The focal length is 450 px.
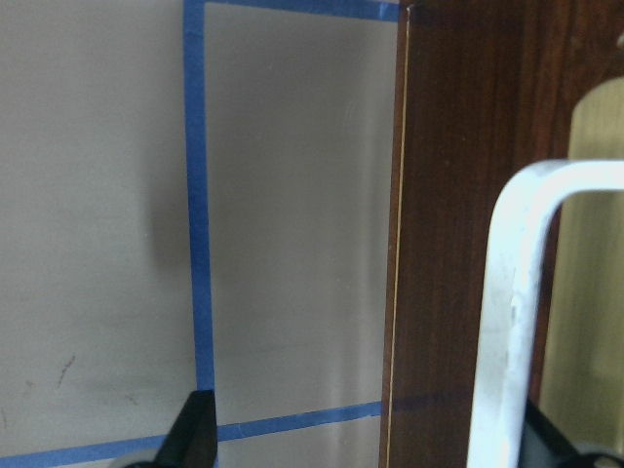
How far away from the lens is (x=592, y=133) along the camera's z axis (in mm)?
145

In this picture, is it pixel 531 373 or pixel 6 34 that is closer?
pixel 531 373

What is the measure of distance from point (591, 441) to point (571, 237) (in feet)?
0.21

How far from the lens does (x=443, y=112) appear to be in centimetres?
21.8

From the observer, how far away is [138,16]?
21.6cm

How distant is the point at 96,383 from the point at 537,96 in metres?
0.25

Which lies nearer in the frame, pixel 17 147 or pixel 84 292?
pixel 17 147

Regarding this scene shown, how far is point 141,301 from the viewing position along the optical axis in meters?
0.24

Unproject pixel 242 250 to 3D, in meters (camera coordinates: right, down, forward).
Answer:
(-0.040, 0.008, 0.251)

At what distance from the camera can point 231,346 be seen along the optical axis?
259 millimetres

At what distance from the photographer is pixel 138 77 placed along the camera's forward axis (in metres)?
0.22

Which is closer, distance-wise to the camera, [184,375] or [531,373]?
[531,373]

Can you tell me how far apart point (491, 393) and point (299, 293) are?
0.14m

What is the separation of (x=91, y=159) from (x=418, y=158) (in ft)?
0.54

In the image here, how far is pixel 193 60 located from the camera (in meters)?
0.23

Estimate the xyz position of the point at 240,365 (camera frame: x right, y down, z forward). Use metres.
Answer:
(-0.043, 0.075, 0.263)

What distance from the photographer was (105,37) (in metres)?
0.21

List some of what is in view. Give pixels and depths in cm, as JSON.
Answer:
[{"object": "handle", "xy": [507, 322], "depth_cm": 13.1}]
